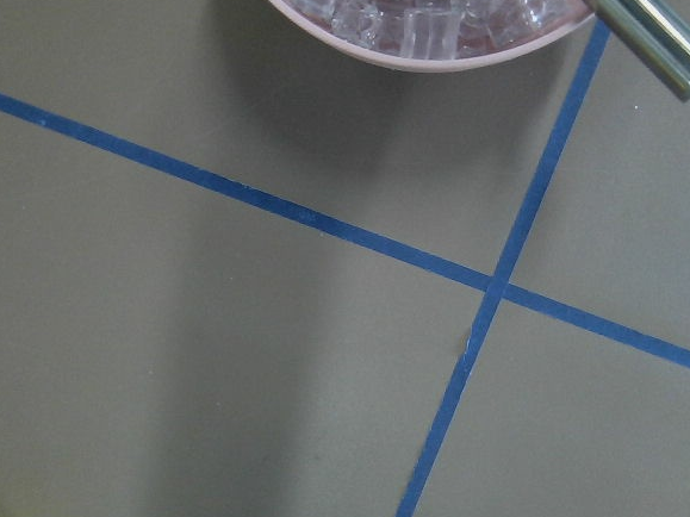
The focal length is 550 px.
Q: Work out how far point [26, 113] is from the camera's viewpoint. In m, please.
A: 0.344 meters
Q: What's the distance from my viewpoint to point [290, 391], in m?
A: 0.354 meters
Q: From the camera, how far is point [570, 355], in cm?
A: 34.1 centimeters
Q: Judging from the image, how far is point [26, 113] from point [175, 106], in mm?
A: 94 millimeters
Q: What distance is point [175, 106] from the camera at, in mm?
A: 339 millimeters
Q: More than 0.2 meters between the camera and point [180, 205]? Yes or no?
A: yes
